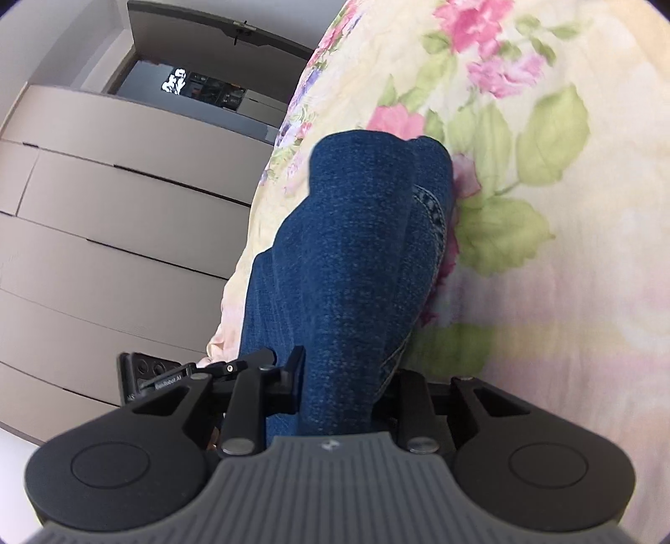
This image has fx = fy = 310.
The vector from the spot at (581, 180) to the beige wardrobe at (105, 230) has a length of 1.91 m.
Comparing how far the spot at (249, 82) and the dark doorway at (201, 84) are from the camera, the nearer is the spot at (249, 82).
In camera coordinates, the spot at (377, 289) has a depth of 0.08 m.
